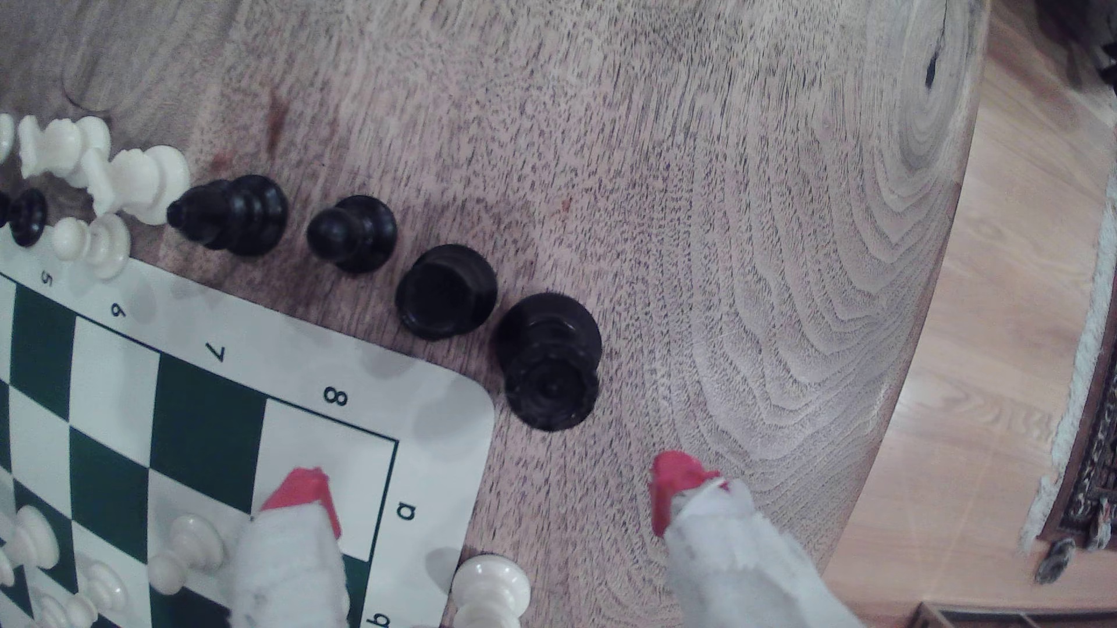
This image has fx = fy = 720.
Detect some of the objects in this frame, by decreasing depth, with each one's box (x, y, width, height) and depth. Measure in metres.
- green white chessboard: [0, 227, 494, 401]; 0.166 m
- white chess pawn: [148, 515, 77, 80]; 0.165 m
- white chess pawn: [50, 214, 81, 66]; 0.151 m
- black chess pawn: [5, 188, 43, 59]; 0.148 m
- black chess pawn: [167, 175, 121, 81]; 0.145 m
- black chess pawn: [306, 195, 91, 78]; 0.141 m
- white chess pawn: [81, 145, 109, 80]; 0.139 m
- black chess pawn: [396, 244, 101, 97]; 0.136 m
- white chess pawn: [17, 115, 94, 73]; 0.132 m
- black chess pawn: [495, 293, 107, 138]; 0.123 m

